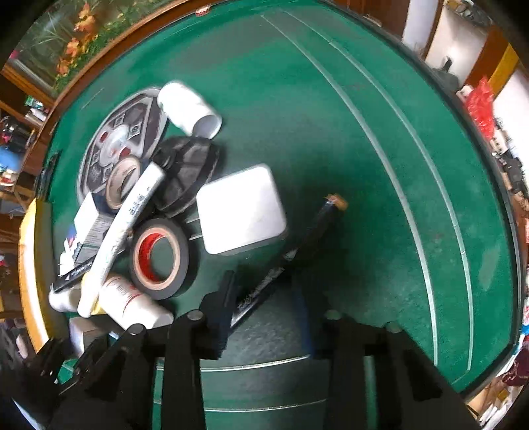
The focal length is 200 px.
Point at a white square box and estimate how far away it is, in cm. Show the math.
Pixel: (241, 212)
Endpoints: (200, 224), (280, 198)
Apparent span = sqrt((280 - 200)**2 + (224 - 198)**2) = 84 px
True span ~ 5.7 cm
Distance from the camera = focal length * true span / apparent span = 200 * 5.7 / 84 = 13.6 cm
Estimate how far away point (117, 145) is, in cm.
20.6
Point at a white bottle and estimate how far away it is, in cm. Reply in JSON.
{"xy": [188, 109], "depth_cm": 15.1}
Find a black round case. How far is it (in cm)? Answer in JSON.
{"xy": [188, 175], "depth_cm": 15.1}
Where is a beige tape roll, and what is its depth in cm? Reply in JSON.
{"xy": [122, 184], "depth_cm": 17.8}
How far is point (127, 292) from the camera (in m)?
0.127
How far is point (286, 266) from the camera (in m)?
0.122
